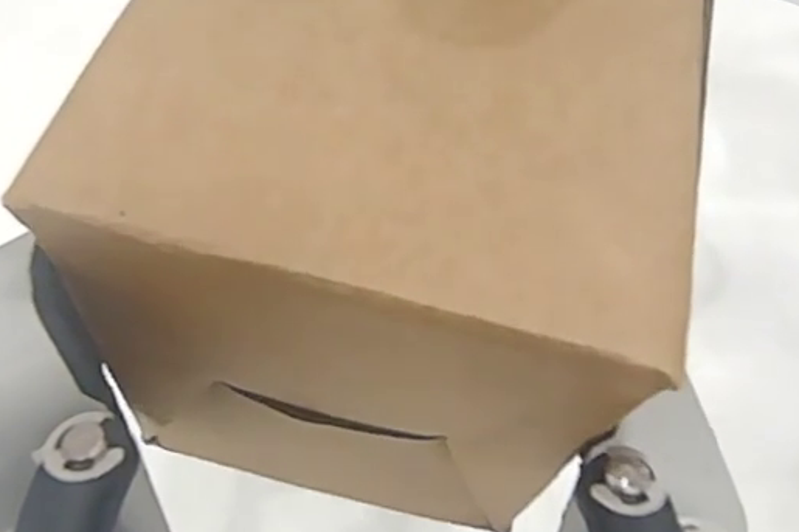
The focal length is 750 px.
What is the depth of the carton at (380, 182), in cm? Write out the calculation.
True span ≈ 8.1 cm
Opposite edges: (63, 104), (690, 260)
Span in pixels = √((690 − 63)² + (260 − 104)²) = 646 px
Distance = focal length × true span ÷ span in pixels = 750 × 8.1 ÷ 646 = 9.4 cm
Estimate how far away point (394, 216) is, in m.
0.09
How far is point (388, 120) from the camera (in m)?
0.10
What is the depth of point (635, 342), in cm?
8.3
